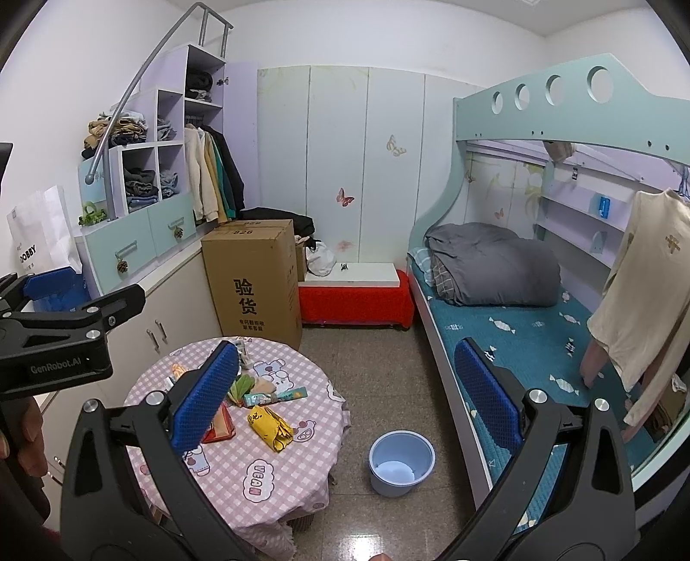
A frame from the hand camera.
> Give the depth of the point at (x=328, y=273) relative to the camera. In meters, please. Answer in JSON.
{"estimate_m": 1.83}
> How far into the scene is the blue bucket at (x=402, y=458), counting from the camera, in meters? Answer in JSON.
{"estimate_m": 0.91}
> Work out which of the point at (x=368, y=238) and the point at (x=156, y=77) is closer to the camera. Answer in JSON.
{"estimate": "point at (x=156, y=77)"}
> Please give distance of the blue bucket at (x=402, y=458) from the point at (x=156, y=77). In meters, please. Answer in JSON.
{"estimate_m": 2.33}
> how about the point at (x=311, y=53), is it farther than 3 m from the camera
Answer in JSON.
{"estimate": false}
> What's the distance to the point at (x=185, y=270) from the camera position, in meters? Answer in JSON.
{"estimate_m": 1.13}
> What's the camera depth reading for the point at (x=389, y=52), in meters? Answer in JSON.
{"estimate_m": 1.40}
